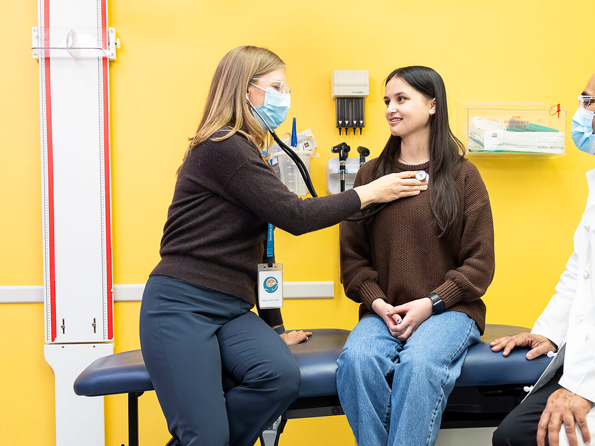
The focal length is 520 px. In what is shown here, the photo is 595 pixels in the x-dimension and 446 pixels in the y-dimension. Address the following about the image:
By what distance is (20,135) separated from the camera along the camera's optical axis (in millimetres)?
2296

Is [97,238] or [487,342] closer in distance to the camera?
[487,342]

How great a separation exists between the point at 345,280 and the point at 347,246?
0.41 ft

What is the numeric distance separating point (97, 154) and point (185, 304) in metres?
1.15

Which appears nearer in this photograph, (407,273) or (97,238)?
(407,273)

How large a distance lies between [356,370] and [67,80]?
1.75 metres

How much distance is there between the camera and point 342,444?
2480 mm

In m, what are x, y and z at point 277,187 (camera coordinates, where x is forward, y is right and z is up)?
(1.48, -0.06, 0.10)

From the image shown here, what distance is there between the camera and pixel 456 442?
6.36 feet

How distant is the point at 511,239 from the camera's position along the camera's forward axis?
2.56 metres

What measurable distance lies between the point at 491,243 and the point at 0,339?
7.00ft

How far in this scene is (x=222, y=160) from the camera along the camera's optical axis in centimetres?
145

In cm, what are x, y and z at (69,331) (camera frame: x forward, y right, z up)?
(226, -102, -49)

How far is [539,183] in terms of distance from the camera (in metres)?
2.58

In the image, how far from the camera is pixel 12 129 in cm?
229

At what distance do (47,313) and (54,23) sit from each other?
1298 millimetres

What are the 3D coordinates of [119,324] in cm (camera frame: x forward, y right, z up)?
(236, -83, -47)

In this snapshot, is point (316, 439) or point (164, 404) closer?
point (164, 404)

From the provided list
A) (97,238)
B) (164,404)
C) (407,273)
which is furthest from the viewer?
(97,238)

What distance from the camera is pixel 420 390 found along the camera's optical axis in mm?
1467

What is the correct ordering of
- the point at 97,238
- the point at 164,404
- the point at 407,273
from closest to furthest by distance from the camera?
the point at 164,404
the point at 407,273
the point at 97,238

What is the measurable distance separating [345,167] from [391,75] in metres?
0.54

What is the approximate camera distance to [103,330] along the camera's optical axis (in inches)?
90.0
